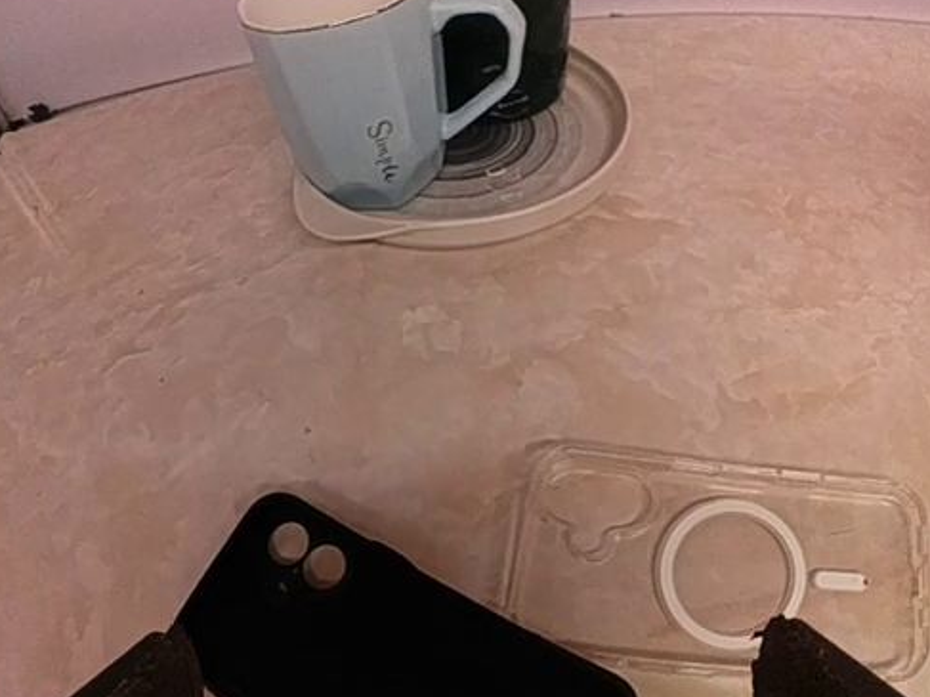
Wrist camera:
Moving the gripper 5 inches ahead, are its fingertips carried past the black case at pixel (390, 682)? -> Yes
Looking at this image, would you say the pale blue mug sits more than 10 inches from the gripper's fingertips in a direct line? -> No
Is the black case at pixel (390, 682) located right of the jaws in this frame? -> No
